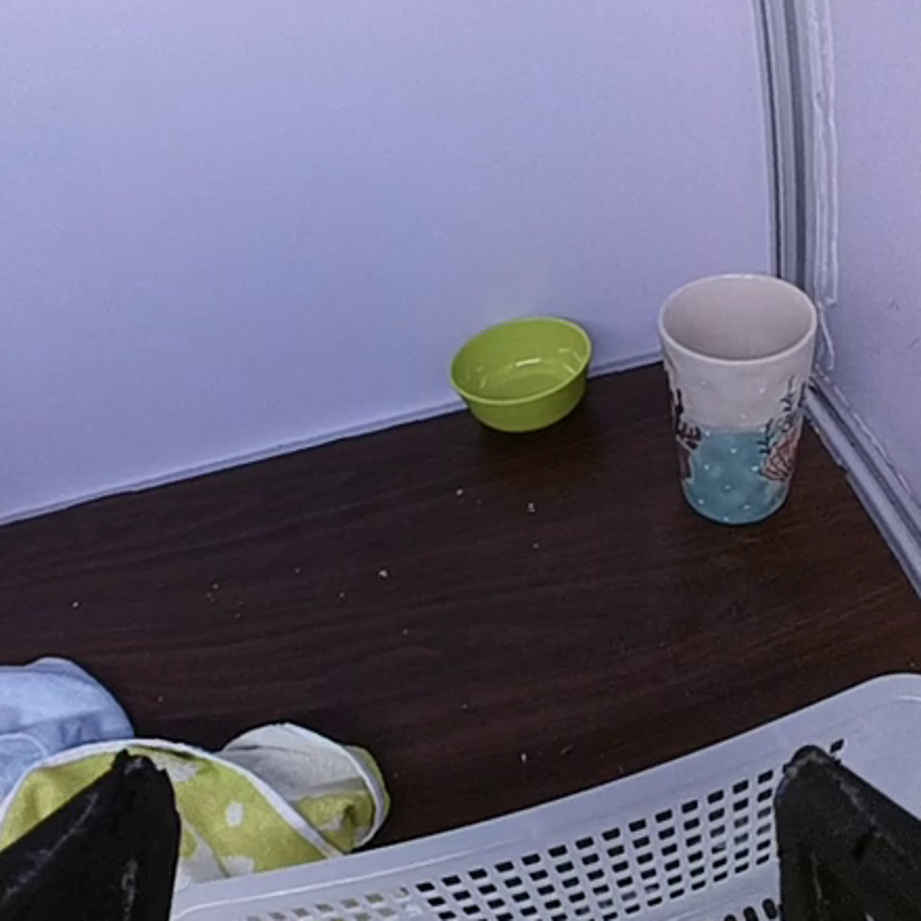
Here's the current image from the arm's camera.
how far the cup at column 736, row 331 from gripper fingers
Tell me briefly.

It measures 379 millimeters.

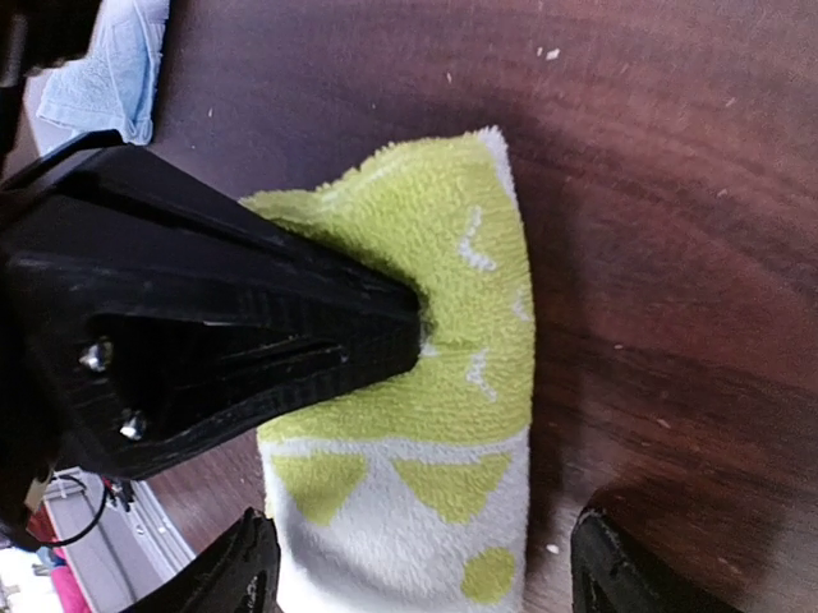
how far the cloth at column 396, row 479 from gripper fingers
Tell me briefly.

It measures 21 millimeters.

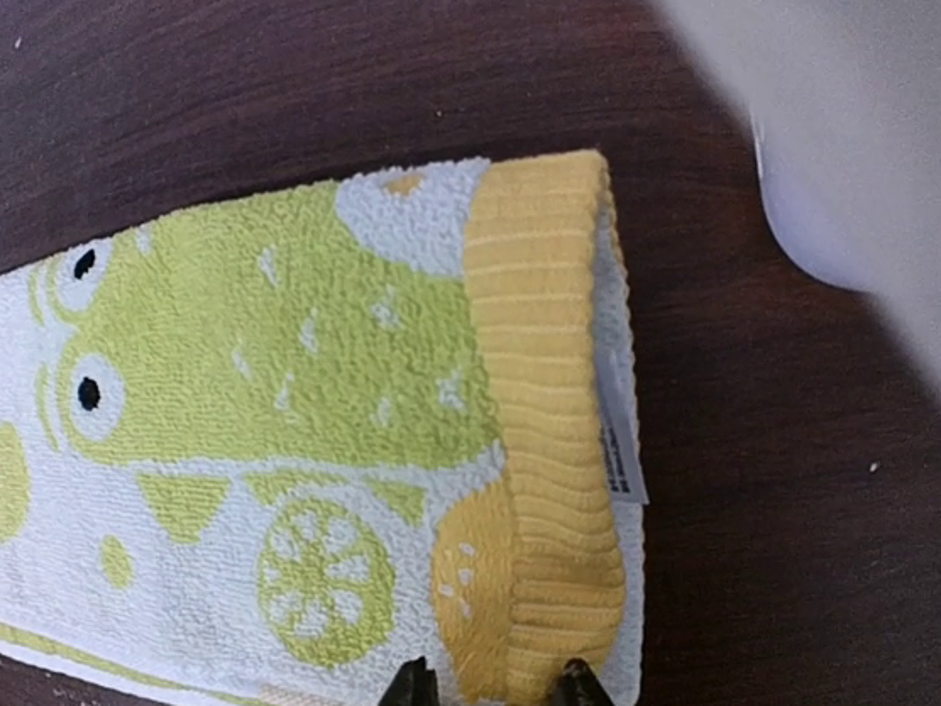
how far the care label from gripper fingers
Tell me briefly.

It measures 46 millimeters.

